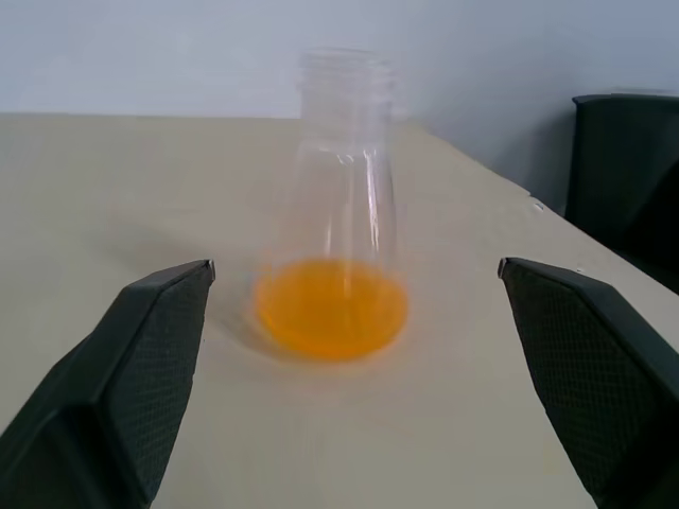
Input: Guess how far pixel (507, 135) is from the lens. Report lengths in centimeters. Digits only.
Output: 85.9
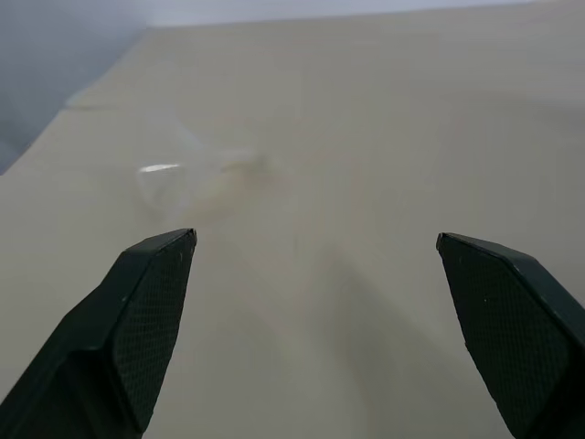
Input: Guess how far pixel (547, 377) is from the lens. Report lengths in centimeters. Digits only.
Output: 6.1
